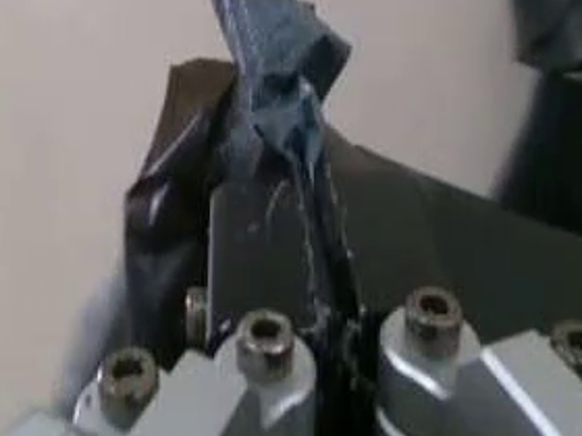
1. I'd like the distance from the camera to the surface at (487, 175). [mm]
307mm
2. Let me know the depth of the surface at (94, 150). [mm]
434mm
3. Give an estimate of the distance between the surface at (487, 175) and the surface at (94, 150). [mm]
250mm
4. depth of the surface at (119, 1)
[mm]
409mm
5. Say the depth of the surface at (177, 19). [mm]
388mm
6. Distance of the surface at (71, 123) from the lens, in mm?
444mm
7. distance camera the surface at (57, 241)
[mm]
464mm
